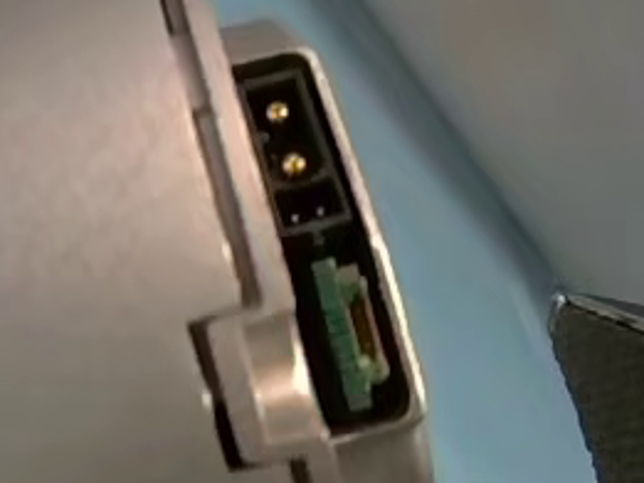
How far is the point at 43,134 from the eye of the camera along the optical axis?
0.07 metres

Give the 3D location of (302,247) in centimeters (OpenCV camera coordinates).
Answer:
(-0.2, 0.1, 8.8)

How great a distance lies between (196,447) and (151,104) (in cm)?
2.5

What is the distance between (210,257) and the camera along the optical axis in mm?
67

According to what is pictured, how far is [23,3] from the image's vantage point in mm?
73

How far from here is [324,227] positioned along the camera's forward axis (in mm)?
87

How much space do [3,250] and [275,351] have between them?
0.064 ft

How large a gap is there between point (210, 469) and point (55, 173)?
0.075 feet

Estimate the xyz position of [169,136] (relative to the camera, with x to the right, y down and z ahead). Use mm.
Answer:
(-11, -7, 69)

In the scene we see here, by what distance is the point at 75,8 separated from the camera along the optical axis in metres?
0.07

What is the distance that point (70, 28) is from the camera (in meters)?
0.07

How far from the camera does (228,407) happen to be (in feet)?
0.21

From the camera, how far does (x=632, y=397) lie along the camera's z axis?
0.10 m
